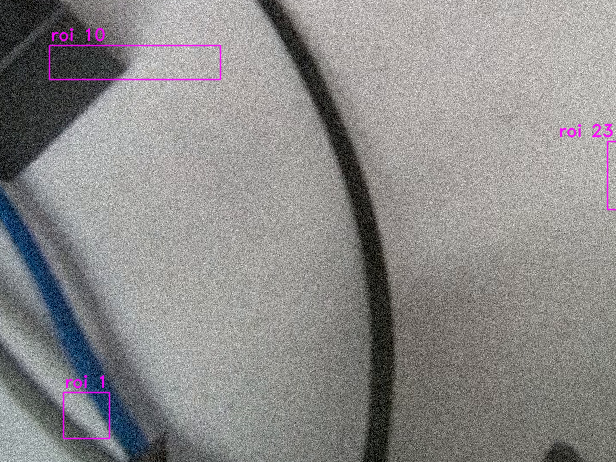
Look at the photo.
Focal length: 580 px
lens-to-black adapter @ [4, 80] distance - 15.8 centimeters
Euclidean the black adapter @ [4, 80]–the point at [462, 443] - 14.5 centimeters
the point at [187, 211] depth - 17.3 centimeters
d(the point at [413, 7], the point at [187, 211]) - 8.9 centimeters
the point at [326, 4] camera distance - 17.7 centimeters
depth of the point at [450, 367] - 14.8 centimeters
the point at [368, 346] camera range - 15.4 centimeters
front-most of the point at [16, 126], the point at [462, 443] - The point at [462, 443]
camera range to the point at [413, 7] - 17.0 centimeters
